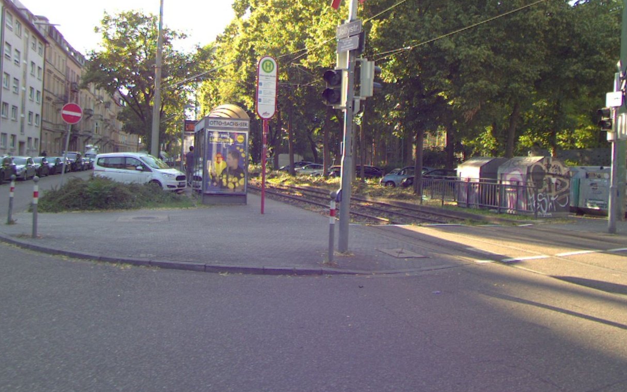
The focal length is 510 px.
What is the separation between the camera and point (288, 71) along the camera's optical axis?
3120cm

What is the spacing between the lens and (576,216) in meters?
16.9

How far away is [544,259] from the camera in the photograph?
28.6 ft

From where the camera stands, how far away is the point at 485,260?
8.15 metres

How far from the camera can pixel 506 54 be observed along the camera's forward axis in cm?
2142

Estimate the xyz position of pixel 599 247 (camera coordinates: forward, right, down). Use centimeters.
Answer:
(1033, 526, 89)

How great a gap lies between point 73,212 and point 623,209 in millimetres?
16732

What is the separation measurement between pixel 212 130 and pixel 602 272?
34.4 ft

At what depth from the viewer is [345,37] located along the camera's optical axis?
8050 mm

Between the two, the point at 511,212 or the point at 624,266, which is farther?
the point at 511,212

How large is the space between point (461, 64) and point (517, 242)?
11156 millimetres

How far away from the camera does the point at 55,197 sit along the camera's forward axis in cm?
1316

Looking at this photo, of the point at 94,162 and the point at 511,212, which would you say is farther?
the point at 94,162

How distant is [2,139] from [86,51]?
62.2 ft

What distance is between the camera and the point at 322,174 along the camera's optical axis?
117ft

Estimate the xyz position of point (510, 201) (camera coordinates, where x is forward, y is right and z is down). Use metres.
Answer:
(16.50, 5.94, 0.13)

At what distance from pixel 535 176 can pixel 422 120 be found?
307 inches

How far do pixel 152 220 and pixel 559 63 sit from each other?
1880 centimetres

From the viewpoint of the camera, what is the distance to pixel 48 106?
62452mm

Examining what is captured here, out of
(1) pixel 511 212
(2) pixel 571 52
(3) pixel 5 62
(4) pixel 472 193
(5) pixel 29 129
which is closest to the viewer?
(1) pixel 511 212

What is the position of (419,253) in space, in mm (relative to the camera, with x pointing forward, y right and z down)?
(8439, 1642, 860)

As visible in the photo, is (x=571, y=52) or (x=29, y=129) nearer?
(x=571, y=52)

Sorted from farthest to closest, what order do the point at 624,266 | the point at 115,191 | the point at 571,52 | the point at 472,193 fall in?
1. the point at 571,52
2. the point at 472,193
3. the point at 115,191
4. the point at 624,266
